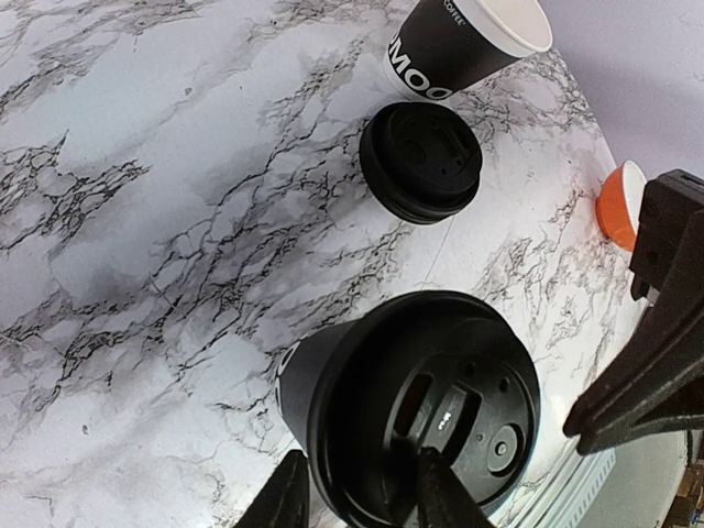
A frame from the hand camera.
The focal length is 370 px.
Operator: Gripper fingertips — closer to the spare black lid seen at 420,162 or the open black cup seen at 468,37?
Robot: spare black lid
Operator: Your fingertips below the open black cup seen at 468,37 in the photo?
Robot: yes
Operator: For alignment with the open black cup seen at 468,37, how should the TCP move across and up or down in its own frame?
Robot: right by 6.5 cm, up by 13.7 cm
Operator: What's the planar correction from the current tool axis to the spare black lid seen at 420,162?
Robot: right by 3.7 cm, up by 5.6 cm
